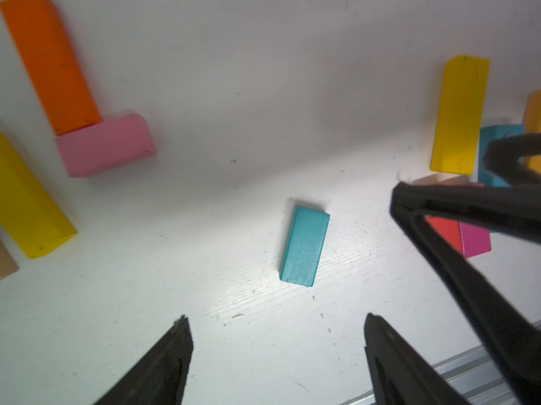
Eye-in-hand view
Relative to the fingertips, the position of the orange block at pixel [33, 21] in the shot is higher.
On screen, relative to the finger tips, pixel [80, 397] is lower.
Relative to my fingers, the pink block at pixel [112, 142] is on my left.
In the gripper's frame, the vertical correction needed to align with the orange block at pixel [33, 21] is 0.119 metres up.
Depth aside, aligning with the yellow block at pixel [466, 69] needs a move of 0.145 metres right and 0.093 metres up.
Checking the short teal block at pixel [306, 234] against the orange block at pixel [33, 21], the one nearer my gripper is the short teal block.
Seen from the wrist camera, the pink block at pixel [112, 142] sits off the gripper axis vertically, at 0.051 metres up.
